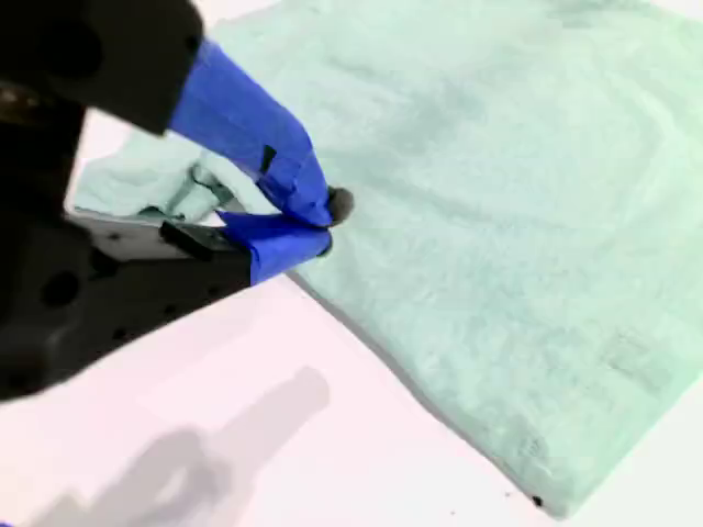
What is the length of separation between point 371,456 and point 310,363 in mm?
40

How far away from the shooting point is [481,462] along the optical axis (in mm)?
126

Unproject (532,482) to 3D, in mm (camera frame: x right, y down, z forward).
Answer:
(49, 59, 119)

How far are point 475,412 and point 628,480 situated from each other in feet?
0.138

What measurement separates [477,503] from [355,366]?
0.189ft

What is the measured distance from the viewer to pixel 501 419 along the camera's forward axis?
128 millimetres

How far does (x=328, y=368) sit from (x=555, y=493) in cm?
8.0

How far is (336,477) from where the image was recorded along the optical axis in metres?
0.135

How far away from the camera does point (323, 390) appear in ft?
0.502

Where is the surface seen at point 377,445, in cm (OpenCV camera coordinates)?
(0.7, 5.6, 13.7)

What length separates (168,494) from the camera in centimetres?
14.9

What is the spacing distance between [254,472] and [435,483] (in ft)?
0.198

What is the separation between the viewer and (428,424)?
5.37 inches

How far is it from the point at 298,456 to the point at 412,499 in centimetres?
4.0

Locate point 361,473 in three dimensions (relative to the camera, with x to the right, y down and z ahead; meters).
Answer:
(0.002, 0.063, 0.134)

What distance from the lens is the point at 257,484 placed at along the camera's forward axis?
14.1cm

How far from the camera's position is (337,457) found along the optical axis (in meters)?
0.139

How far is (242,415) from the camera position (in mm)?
157
